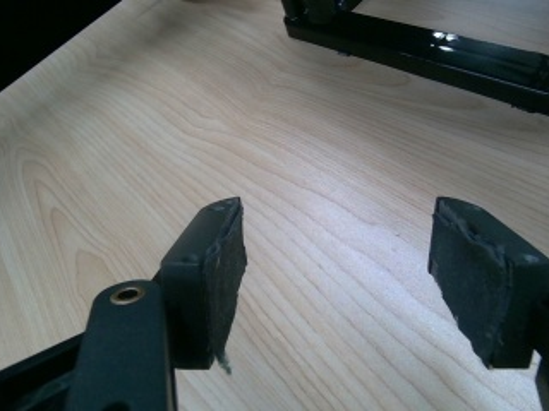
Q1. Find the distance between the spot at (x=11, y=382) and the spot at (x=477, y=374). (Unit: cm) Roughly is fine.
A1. 14 cm

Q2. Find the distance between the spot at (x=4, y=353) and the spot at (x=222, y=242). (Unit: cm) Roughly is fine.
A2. 23 cm

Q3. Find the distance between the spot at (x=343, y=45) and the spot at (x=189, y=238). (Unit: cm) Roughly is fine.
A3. 23 cm

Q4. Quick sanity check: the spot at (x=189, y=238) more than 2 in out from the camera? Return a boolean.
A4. true

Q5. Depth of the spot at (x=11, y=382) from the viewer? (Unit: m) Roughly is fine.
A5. 0.06 m

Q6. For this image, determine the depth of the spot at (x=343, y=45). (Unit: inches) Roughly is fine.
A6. 10 in

